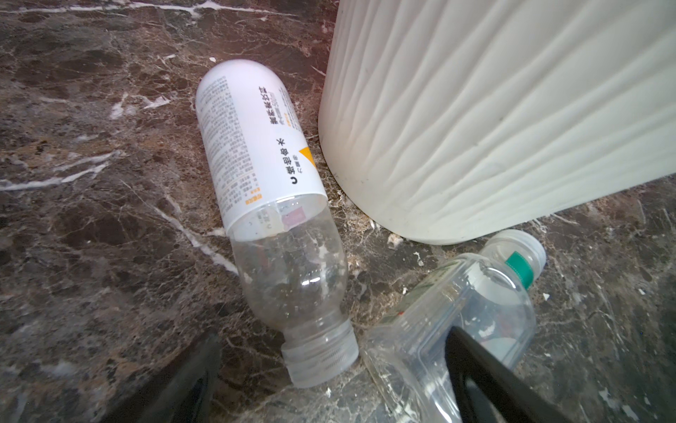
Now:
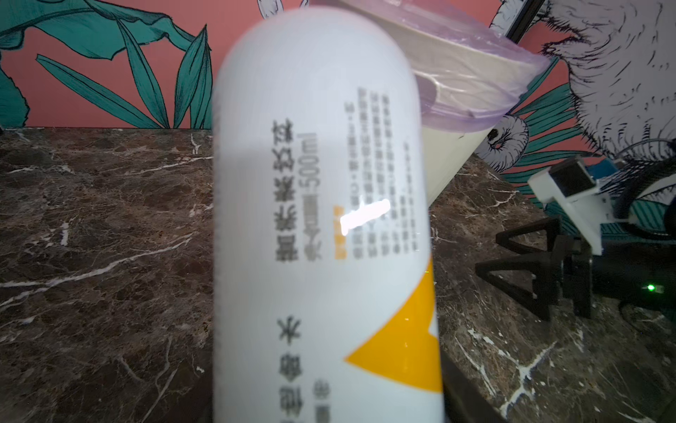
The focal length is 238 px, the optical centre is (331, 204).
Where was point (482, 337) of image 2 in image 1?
[623, 409]
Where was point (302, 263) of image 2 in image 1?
moved
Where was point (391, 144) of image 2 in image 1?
moved
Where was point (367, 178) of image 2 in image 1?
moved
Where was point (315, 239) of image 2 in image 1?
moved
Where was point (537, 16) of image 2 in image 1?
out of view
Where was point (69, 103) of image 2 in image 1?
out of view
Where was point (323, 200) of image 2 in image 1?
moved
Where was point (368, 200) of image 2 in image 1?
moved
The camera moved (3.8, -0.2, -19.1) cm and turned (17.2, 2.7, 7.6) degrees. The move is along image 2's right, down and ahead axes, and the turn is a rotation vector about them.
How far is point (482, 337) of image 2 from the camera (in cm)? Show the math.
Match in image 1: (623, 409)
Lens distortion: small, but non-square pixels can throw off triangulation
Estimated depth ≈ 35.4 cm
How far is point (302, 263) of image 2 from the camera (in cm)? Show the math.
Match in image 1: it moved, so can't triangulate
Estimated depth ≈ 5.5 cm
